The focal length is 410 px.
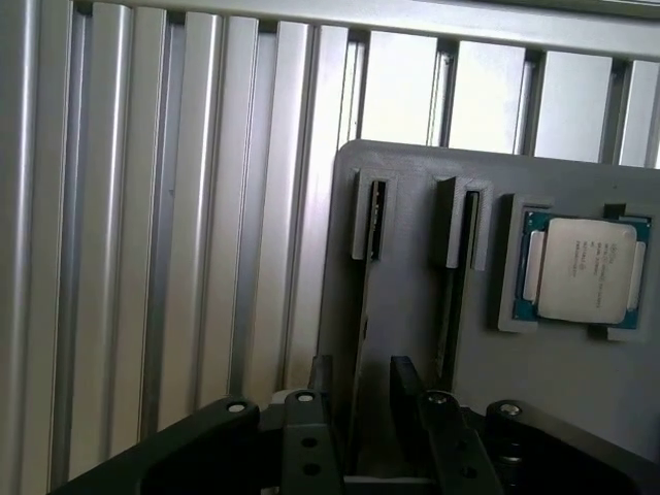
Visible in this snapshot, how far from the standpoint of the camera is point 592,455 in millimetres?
81

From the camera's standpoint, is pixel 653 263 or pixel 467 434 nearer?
pixel 467 434

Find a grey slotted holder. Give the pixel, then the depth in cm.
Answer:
[404,294], 17.8 cm

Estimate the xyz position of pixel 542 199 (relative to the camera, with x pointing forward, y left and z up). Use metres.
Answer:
(0.165, -0.087, 0.022)

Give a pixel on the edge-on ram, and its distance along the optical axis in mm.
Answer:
(361, 315), 168 mm

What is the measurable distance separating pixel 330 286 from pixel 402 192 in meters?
0.052

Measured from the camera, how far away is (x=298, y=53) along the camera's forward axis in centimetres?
17.9

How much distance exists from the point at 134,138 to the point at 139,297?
71 millimetres

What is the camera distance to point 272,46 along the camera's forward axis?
181mm

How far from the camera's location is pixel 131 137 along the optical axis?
0.590ft

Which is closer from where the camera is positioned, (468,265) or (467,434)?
(467,434)

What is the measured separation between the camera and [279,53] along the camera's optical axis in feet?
0.586

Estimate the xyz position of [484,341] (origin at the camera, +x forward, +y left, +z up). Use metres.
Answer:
(0.179, -0.069, -0.040)

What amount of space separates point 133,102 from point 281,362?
5.28 inches

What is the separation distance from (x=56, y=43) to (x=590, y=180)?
24.2cm

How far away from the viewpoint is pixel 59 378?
186mm

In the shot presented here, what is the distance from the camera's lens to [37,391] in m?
0.185

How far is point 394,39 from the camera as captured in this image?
0.586ft

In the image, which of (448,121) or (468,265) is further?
(448,121)
